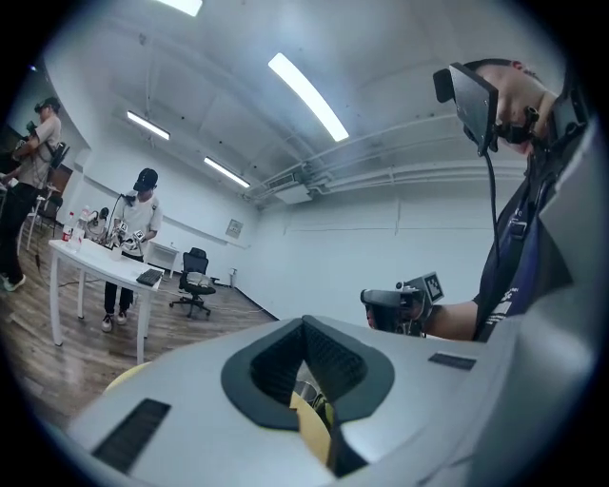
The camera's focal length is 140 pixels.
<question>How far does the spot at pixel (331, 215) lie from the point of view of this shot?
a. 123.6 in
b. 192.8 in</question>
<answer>a</answer>
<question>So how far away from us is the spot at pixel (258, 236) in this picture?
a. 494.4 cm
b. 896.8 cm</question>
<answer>a</answer>
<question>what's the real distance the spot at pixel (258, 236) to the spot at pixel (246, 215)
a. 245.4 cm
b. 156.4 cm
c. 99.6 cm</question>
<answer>c</answer>
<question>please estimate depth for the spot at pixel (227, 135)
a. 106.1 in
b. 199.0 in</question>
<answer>a</answer>
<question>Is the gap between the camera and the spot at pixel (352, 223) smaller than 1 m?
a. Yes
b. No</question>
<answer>b</answer>
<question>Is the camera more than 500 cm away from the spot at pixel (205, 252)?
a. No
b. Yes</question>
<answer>a</answer>
